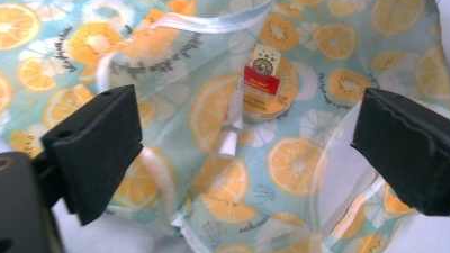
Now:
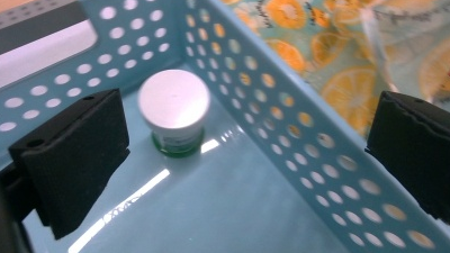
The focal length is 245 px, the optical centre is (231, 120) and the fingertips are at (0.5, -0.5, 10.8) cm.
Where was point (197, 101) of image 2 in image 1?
out of view
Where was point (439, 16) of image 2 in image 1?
[180, 63]
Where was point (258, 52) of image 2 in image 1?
out of view
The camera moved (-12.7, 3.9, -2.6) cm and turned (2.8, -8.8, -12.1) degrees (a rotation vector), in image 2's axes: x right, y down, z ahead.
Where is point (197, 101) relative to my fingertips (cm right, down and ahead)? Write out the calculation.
Match in image 1: out of view, so can't triangulate
Estimated depth ~ 14.0 cm
Right of the camera = (x - centre x) * depth / focal length = (197 - 231) * 14.0 / 245 = -1.9 cm
Down from the camera = (y - centre y) * depth / focal length = (101 - 120) * 14.0 / 245 = -1.1 cm
Offset = (right, down, depth) - fingertips = (-1.9, -1.1, 14.0) - (0.5, -0.5, 10.8) = (-2.4, -0.6, 3.2) cm
Between the fingers? no
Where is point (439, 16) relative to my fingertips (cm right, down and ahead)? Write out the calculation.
Match in image 1: (180, 63)
Lens distortion: small
Without the rotation = (180, 63) rotated by (-2.8, 8.8, 12.1) degrees = (230, 71)
Disparity in x = 230 - 439 = -209 px
Pixels from centre = 230 - 231 = -1 px
Depth = (focal length * move right - pixels from centre * move ahead) / disparity = (245 * (-12.7) - (-1) * (-2.6)) / (-209) = (-3111.5 - 2.6) / (-209) = -3114.1 / (-209) = 14.9 cm
Right of the camera ~ 12.8 cm
Down from the camera ~ -6.4 cm
Offset = (right, down, depth) - fingertips = (12.8, -6.4, 14.9) - (0.5, -0.5, 10.8) = (12.3, -5.9, 4.1) cm
Between the fingers? no
